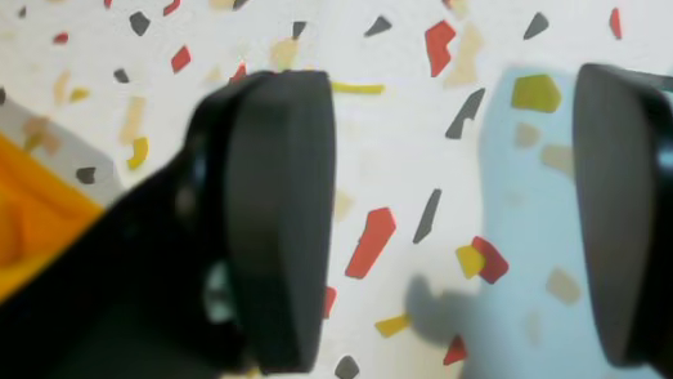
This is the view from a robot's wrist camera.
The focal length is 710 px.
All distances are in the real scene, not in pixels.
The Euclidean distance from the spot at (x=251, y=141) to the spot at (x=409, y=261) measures 112 mm.
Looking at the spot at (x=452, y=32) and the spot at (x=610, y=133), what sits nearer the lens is the spot at (x=610, y=133).
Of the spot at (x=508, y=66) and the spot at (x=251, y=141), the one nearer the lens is the spot at (x=251, y=141).
